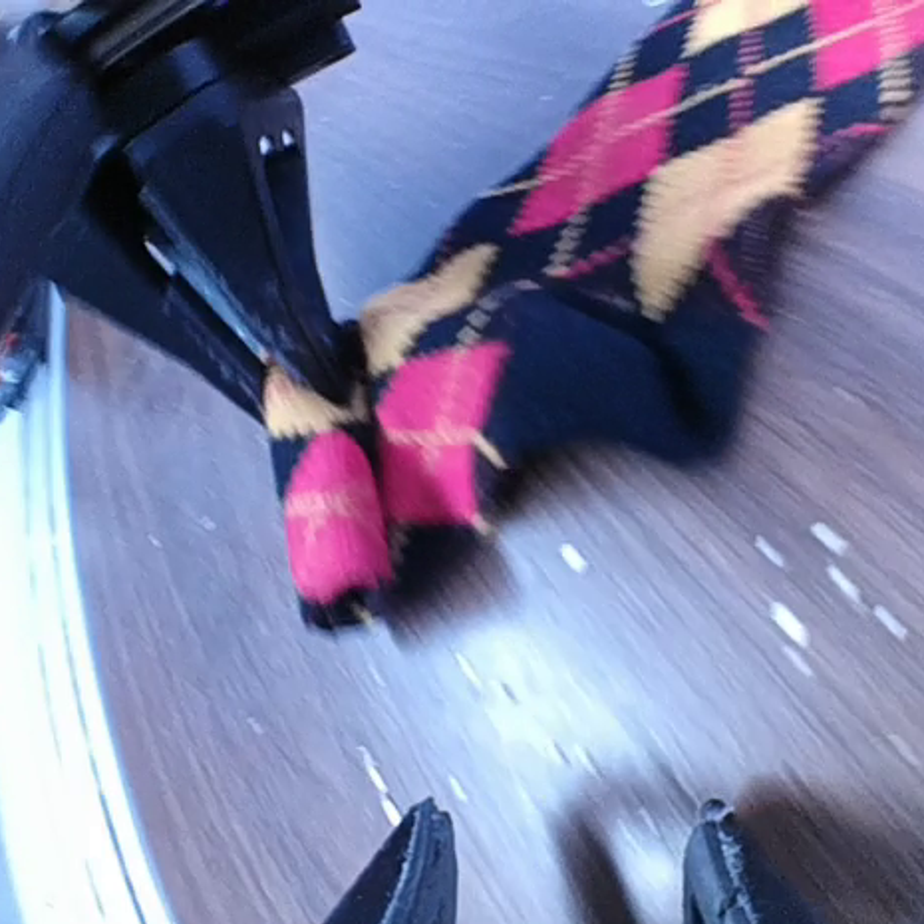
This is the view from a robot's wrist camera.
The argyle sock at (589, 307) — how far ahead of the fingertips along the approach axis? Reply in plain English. Something like 71 millimetres.
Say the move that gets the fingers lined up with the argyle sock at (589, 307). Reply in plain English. Adjust 5 millimetres to the right and 64 millimetres up.
